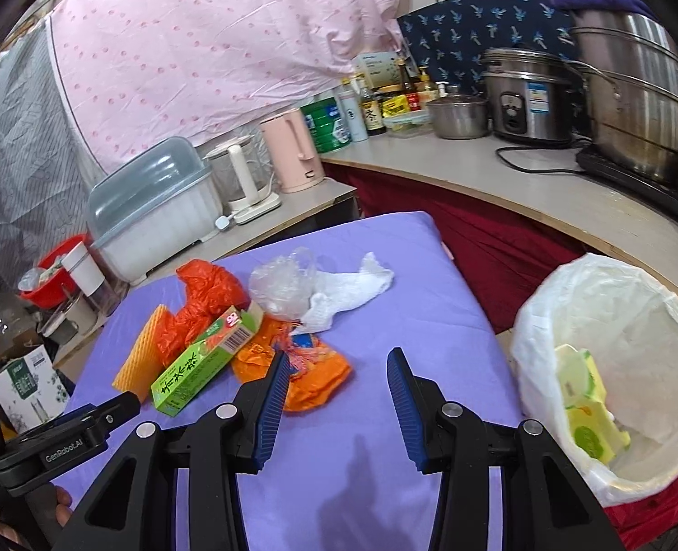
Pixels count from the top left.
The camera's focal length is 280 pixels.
Comparing the rice cooker at (x=526, y=102) with the white tissue at (x=350, y=287), the nearer to the camera is the white tissue.
In camera coordinates, the surface at (x=129, y=218) has a depth of 55.0 centimeters.
From the viewpoint of this photo, the orange wrapper at (x=310, y=369) is 25.7 centimeters away.
Seen from the camera, the counter at (x=539, y=201) lies at a depth of 32.9 centimeters.
The pink kettle at (x=294, y=151) is more remote from the camera than the surface at (x=360, y=319) by 44.2 centimeters.
The camera is separated from the surface at (x=547, y=315) by 18.0 centimeters.
